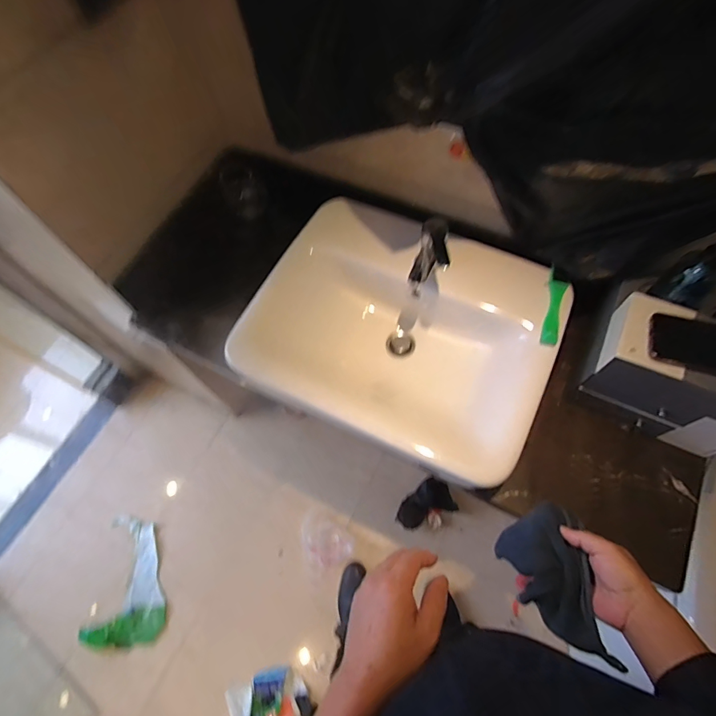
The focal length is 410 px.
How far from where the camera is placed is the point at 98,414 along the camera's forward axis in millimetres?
1704

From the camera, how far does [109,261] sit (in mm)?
832

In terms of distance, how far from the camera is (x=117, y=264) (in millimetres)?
849

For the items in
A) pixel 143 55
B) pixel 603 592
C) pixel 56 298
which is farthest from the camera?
pixel 56 298

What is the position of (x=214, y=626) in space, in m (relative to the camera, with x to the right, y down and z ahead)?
(-0.466, 0.870, 1.308)

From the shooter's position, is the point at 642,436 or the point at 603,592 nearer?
the point at 603,592

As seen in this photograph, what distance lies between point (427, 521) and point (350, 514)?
26.0 centimetres

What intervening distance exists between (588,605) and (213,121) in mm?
1124

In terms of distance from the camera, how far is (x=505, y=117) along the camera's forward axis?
582 millimetres

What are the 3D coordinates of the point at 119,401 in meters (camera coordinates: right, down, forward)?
(-1.005, 0.189, 1.722)

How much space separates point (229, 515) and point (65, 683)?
68.3 centimetres

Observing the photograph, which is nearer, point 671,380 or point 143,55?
point 671,380

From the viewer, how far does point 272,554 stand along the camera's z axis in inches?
54.24

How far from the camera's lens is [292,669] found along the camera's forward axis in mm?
1230

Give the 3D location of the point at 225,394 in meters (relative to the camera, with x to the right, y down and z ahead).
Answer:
(-0.492, 0.139, 1.519)

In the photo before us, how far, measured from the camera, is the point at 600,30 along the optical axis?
52.5 centimetres

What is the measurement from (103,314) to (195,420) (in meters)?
0.512

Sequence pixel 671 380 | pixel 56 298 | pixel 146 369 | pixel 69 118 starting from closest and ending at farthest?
pixel 671 380 → pixel 69 118 → pixel 56 298 → pixel 146 369

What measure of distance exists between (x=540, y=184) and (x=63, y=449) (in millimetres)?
1916

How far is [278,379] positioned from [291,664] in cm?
101.3

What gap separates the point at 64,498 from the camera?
1569 millimetres

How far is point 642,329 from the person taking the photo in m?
0.605

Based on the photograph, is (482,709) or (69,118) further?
(69,118)
